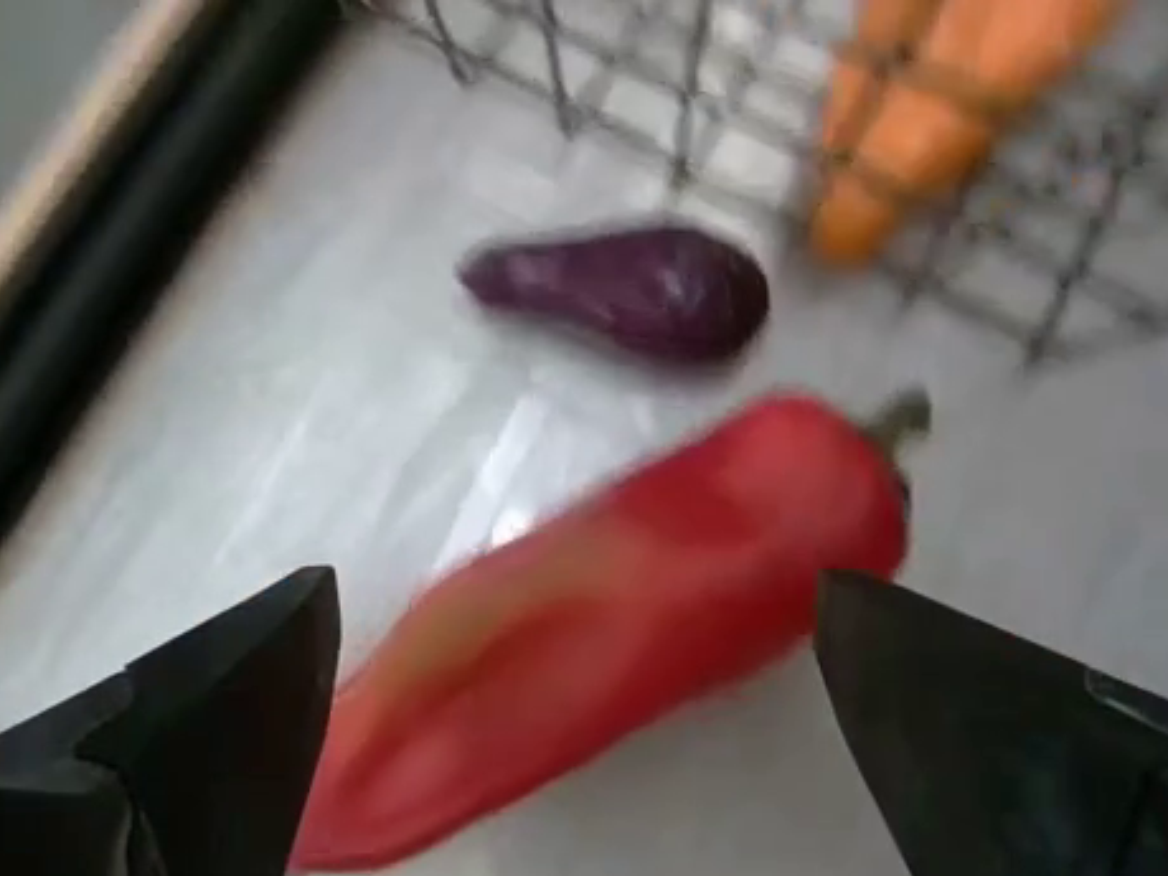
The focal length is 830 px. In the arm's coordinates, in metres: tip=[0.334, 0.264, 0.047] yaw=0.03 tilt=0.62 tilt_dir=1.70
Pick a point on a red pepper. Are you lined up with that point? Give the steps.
Red pepper: at (641, 600)
Where the gripper would land, going straight down: (575, 614)
Offset right in the image ≈ 0.010 m
Offset up in the image ≈ 0.002 m
Image right, in the arm's axes = (cos(yaw), sin(yaw)) = (cos(0.03), sin(0.03)) = (1.000, 0.030)
Image up, in the arm's axes = (-sin(yaw), cos(yaw)) = (-0.030, 1.000)
Move = offset right × image right + offset up × image up = 0.010 × (1.000, 0.030) + 0.002 × (-0.030, 1.000) = (0.010, 0.002) m
Goal = tip + move = (0.334, 0.264) + (0.010, 0.002) = (0.344, 0.266) m
Length of the move = √(0.010² + 0.002²) = 0.010 m
Lined up (within 0.02 m)? 0.010 < 0.02, so yes
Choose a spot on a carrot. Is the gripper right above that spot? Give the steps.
Carrot: at (1004, 46)
Where the gripper would land, going straight down: (575, 614)
Offset right in the image ≈ 0.074 m
Offset up in the image ≈ 0.092 m
Image right, in the arm's axes = (cos(yaw), sin(yaw)) = (cos(0.03), sin(0.03)) = (1.000, 0.030)
Image up, in the arm's axes = (-sin(yaw), cos(yaw)) = (-0.030, 1.000)
Move = offset right × image right + offset up × image up = 0.074 × (1.000, 0.030) + 0.092 × (-0.030, 1.000) = (0.071, 0.094) m
Goal = tip + move = (0.334, 0.264) + (0.071, 0.094) = (0.405, 0.358) m
Length of the move = √(0.071² + 0.094²) = 0.118 m
Lined up (within 0.02 m)? 0.118 ≥ 0.02, so no
